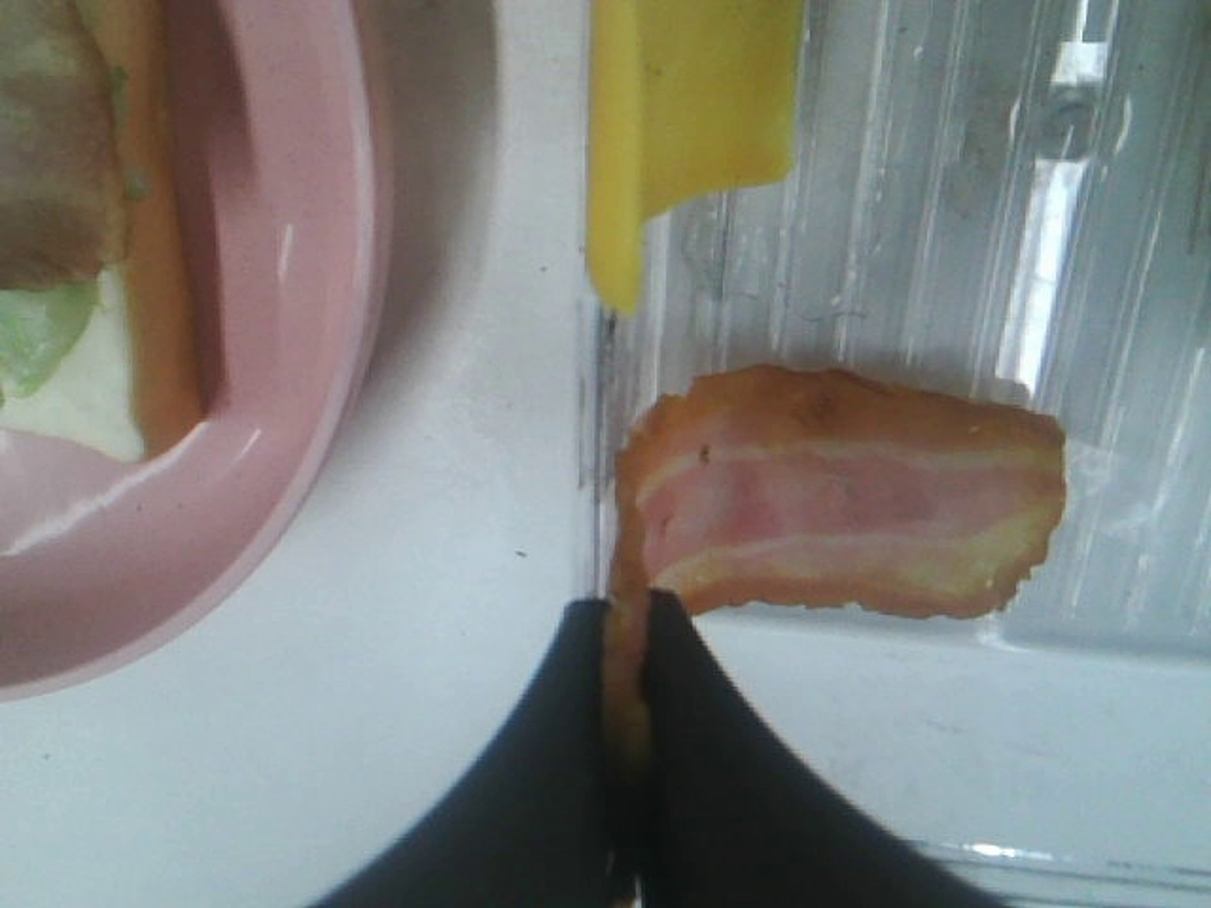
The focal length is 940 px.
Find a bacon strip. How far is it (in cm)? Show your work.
Position in the image: (841, 494)
Edge pixels: (838, 606), (844, 371)
Span in the image = √((844 - 838)² + (606 - 371)²) = 235 px
Real span ≈ 4.2 cm
Depth = focal length · real span / span in the image = 940 · 4.2 / 235 = 16.8 cm
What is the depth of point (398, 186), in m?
0.16
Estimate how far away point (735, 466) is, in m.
0.16
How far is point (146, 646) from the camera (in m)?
0.17
